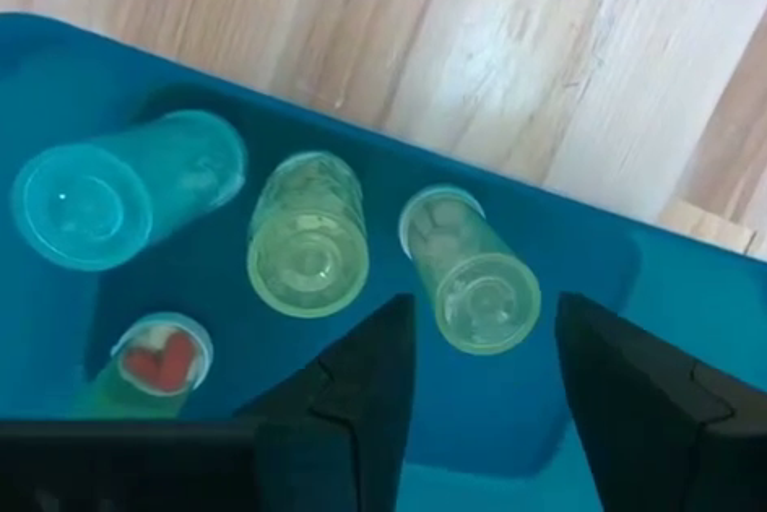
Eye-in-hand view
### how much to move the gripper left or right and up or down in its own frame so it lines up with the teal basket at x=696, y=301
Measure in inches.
The gripper should go 2.7in right and 1.0in down.

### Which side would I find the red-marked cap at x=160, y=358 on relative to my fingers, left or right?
I'm going with left.

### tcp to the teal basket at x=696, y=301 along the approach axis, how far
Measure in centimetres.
About 4.9cm along the axis.

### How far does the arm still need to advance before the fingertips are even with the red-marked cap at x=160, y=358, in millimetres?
Still 36mm.

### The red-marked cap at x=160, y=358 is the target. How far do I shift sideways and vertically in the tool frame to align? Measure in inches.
Shift 3.7in left and 1.4in down.

